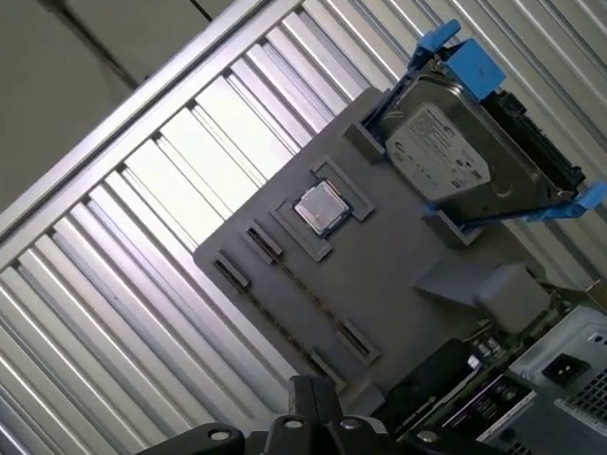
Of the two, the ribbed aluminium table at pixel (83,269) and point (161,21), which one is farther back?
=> point (161,21)
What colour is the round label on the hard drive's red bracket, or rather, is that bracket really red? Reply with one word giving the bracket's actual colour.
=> Blue
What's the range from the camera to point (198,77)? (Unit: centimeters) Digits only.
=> 37.7
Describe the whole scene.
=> A grey fixture holding several computer parts rests on a ribbed, shiny surface, seen at a tilt from above. A hard drive sits towards the upper right, and part of a computer with a power socket and vents shows at the lower right. Dark gripper parts poke in at the bottom edge.
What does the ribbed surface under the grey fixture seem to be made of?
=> It seems to be made of metal, probably aluminium.
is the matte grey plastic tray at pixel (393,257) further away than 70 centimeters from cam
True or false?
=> False
